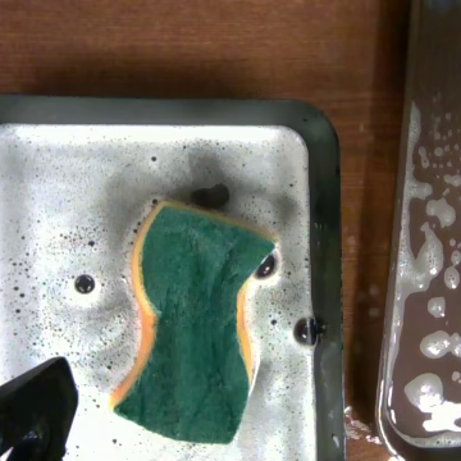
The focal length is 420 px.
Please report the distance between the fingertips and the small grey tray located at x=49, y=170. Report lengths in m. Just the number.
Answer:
0.184
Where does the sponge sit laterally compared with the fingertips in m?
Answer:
left 0.051
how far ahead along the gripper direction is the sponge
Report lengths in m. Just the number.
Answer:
0.079
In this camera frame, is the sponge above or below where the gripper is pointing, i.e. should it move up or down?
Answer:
down
